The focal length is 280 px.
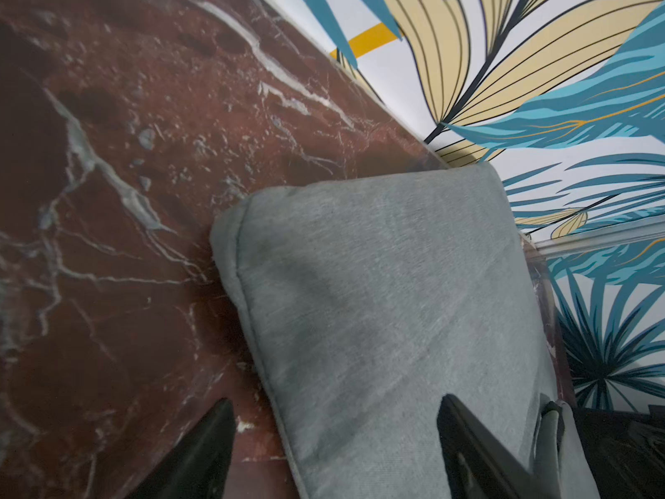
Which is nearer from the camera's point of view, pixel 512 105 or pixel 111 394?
pixel 111 394

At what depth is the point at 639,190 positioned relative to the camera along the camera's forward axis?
1.564 feet

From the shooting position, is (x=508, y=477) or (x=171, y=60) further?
(x=171, y=60)

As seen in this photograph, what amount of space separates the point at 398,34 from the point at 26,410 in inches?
12.04

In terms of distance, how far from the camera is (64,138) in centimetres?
10.0

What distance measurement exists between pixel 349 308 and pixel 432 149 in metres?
0.32

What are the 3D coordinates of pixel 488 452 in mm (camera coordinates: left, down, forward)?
(-38, 47, 68)

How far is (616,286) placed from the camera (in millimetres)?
590

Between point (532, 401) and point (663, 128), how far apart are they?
1.218ft

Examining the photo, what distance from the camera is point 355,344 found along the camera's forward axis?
0.13 m

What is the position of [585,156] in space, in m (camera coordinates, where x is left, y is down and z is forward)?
(-0.360, -0.124, 0.391)

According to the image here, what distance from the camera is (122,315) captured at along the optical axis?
3.92 inches

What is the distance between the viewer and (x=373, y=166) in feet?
0.75

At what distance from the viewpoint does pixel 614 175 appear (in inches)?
17.06

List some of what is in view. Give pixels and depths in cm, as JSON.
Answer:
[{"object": "back wall", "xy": [586, 129], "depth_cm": 34.5}]

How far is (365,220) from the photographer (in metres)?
0.14

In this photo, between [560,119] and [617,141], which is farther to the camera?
[617,141]
